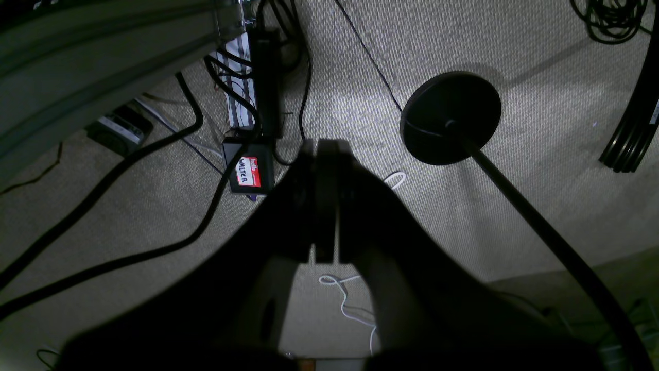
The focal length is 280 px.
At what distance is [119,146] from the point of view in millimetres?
634

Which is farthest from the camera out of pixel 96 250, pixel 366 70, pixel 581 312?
pixel 581 312

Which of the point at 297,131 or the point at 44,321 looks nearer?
the point at 297,131

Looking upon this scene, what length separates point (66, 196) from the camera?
72.6cm

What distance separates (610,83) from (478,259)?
586 mm

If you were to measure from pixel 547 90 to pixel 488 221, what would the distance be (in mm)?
385

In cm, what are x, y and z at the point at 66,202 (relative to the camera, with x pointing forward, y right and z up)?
(73.8, -69.6, -4.3)

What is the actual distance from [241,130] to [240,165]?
74 mm

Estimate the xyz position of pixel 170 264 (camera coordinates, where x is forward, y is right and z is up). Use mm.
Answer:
(903, -511, -252)

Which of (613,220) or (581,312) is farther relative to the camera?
(581,312)

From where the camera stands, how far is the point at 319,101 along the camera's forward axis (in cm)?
59.9

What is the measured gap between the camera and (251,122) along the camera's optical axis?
22.65 inches

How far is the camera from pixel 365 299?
41.37 inches

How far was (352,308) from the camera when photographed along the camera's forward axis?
1.080 m

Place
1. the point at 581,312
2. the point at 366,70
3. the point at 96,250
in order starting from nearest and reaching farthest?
the point at 366,70 → the point at 96,250 → the point at 581,312

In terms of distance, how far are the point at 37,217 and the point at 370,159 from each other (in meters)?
0.919

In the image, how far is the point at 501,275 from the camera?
99.3cm

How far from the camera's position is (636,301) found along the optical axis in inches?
45.63

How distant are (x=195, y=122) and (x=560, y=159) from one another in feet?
2.913

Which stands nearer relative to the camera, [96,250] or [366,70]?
[366,70]

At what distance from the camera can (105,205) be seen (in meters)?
0.750

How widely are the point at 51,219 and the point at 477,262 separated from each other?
4.220 feet

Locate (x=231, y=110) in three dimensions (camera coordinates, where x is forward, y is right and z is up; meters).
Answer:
(0.575, -0.200, 0.154)
